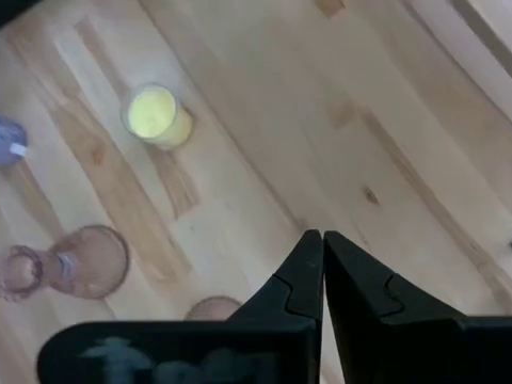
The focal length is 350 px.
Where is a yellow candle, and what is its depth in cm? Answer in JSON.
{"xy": [159, 122], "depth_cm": 30.0}
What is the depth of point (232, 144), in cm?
33.3
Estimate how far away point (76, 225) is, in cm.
33.5
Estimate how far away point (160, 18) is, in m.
0.354
